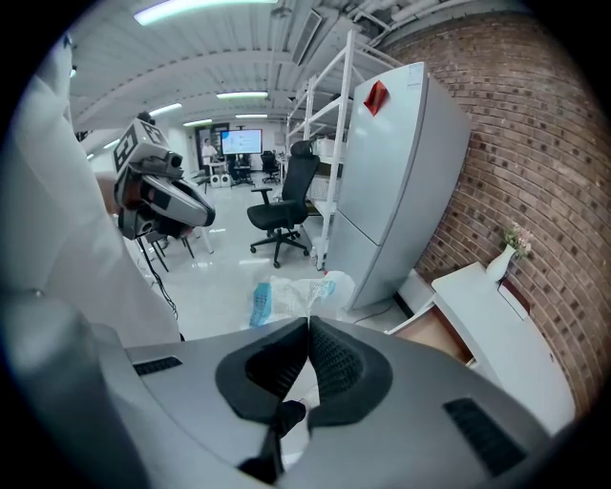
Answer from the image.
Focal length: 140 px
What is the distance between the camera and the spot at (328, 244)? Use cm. 140.4 centimetres
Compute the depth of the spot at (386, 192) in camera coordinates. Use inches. 25.6 inches
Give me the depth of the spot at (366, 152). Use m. 0.734 metres
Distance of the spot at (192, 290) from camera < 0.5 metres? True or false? False
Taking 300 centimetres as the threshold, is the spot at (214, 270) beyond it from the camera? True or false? False
